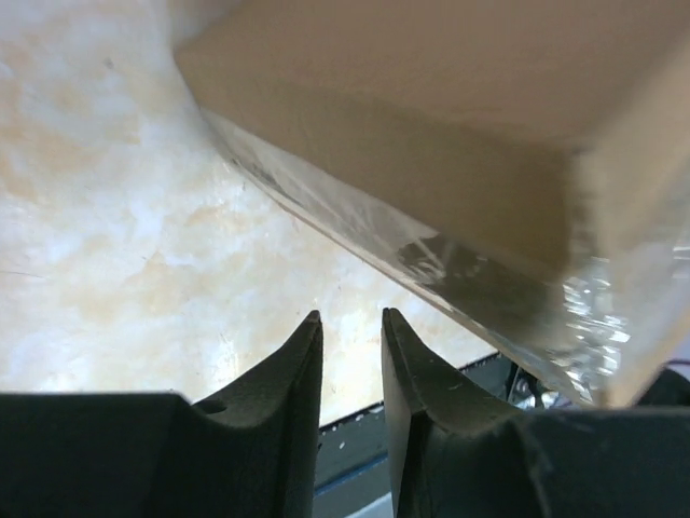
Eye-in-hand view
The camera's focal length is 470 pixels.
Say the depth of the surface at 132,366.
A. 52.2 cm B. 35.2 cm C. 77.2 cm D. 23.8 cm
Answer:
D
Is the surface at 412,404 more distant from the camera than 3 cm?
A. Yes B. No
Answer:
A
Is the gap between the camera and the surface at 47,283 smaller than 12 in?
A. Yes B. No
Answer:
A
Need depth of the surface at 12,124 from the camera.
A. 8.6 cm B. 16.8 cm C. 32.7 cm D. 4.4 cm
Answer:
B
